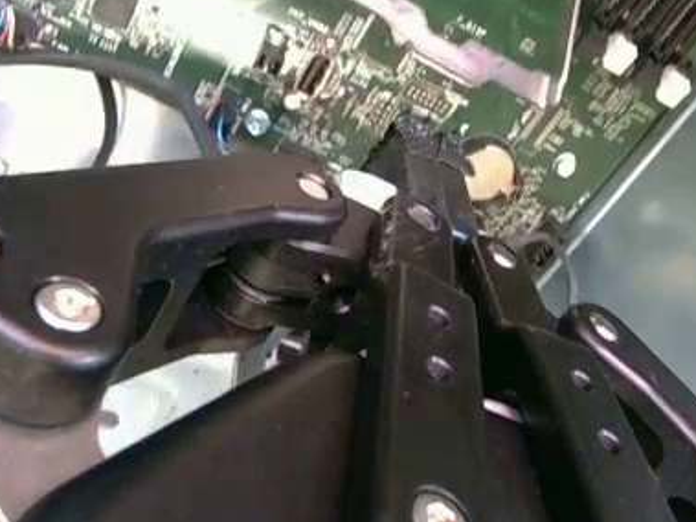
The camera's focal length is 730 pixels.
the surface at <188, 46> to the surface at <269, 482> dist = 17.2 centimetres.
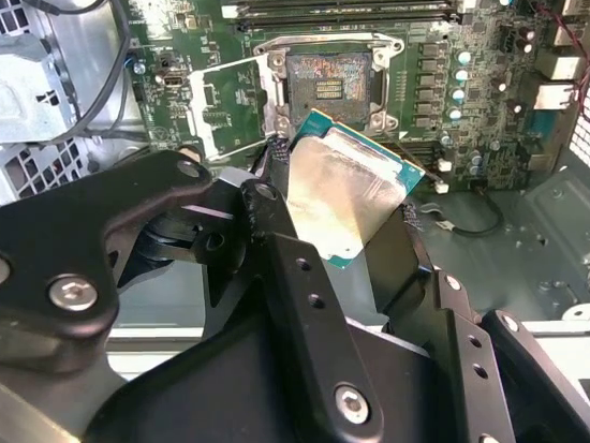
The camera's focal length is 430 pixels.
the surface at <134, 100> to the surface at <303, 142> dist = 24.4 centimetres.
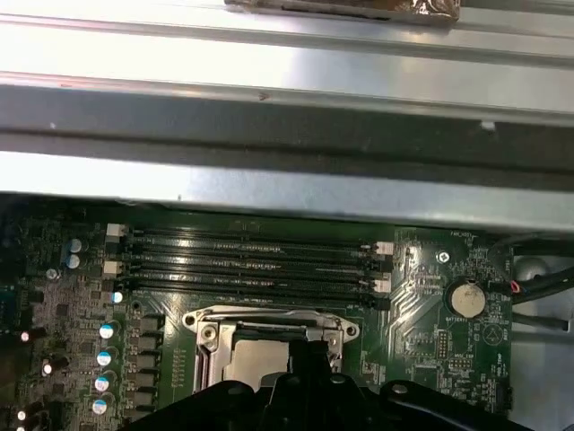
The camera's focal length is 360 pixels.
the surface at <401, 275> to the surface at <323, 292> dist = 4.7 centimetres.
